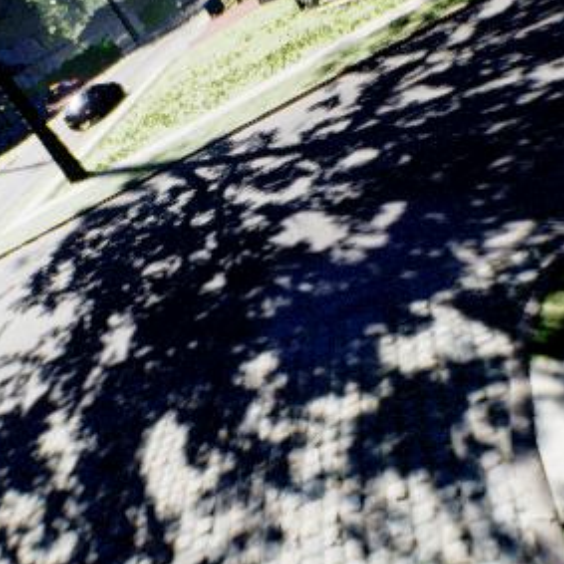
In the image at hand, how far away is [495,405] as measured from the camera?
495cm

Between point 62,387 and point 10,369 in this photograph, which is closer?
point 62,387

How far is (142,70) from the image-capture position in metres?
42.3

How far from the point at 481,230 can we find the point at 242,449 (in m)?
3.32

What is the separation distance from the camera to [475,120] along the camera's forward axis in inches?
351

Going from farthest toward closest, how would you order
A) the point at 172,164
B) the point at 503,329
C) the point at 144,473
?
the point at 172,164
the point at 144,473
the point at 503,329

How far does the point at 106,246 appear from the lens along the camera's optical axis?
13754mm

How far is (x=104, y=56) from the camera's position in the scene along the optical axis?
2570 inches

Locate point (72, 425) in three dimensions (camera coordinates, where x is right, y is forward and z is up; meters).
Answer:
(-2.65, 8.20, -1.76)

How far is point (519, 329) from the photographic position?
533cm

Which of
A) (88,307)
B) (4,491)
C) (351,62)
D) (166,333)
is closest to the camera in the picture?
(4,491)

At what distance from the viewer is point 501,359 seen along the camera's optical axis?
526 centimetres

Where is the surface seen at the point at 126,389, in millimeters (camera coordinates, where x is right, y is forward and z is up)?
(-1986, 8211, -1314)

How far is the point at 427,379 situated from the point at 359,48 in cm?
1170

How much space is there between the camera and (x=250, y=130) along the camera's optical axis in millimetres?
15077

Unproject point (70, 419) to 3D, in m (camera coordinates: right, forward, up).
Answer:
(-2.74, 8.37, -1.72)

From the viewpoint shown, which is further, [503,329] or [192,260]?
[192,260]

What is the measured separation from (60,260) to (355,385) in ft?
35.4

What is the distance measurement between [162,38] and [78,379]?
5518cm

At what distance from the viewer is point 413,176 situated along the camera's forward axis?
28.2ft

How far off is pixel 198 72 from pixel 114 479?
23.2m

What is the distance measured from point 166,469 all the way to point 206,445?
46cm

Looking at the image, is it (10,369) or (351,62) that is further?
(351,62)
